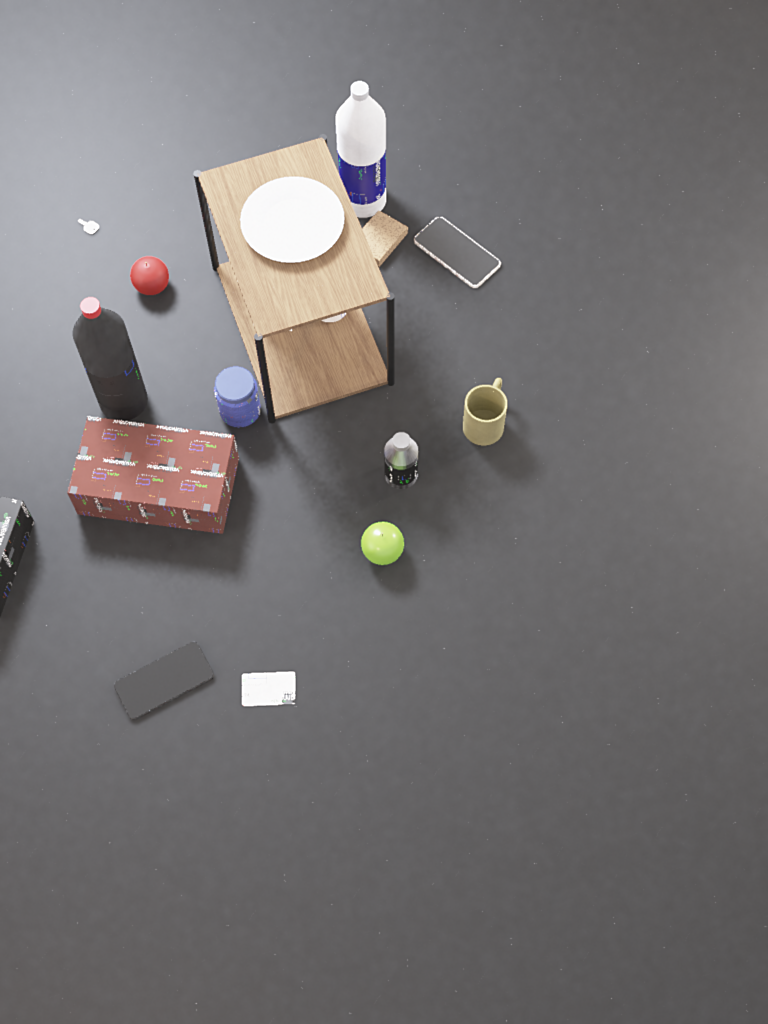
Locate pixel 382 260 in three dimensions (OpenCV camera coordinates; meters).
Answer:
(-0.003, -0.472, 2.688)

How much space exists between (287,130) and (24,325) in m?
0.652

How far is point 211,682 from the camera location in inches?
92.76

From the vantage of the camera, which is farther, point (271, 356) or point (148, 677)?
point (271, 356)

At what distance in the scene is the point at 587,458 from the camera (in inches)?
99.31

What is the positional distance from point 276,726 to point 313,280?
73.0cm

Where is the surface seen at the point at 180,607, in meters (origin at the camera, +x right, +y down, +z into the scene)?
(-0.343, 0.161, 2.411)

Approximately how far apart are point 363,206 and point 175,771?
1.117m

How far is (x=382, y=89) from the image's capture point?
9.414 ft

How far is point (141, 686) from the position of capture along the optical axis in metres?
2.346

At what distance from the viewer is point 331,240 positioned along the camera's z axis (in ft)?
7.743

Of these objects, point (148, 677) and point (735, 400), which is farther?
point (735, 400)

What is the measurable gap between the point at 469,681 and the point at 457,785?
0.174 m

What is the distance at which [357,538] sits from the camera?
8.077 ft

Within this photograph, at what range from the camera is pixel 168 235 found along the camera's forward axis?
272.6 cm

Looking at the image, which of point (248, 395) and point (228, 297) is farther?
point (228, 297)

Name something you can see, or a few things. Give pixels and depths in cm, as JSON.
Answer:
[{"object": "plate", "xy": [292, 219], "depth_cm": 239.0}, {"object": "box", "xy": [383, 235], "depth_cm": 269.8}]

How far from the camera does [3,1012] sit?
2144mm
